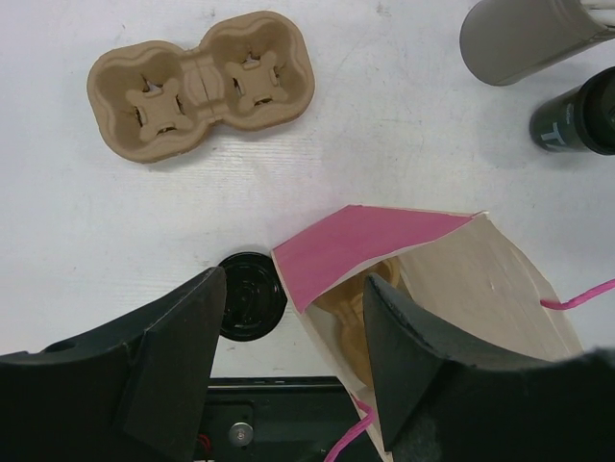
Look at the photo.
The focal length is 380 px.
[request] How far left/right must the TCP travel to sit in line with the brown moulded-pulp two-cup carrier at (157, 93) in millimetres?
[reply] left by 155
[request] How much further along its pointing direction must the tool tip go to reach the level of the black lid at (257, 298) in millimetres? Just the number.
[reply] 131
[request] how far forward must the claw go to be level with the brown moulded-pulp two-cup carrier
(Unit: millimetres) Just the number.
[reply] 280
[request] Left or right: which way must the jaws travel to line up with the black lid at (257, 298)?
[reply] left
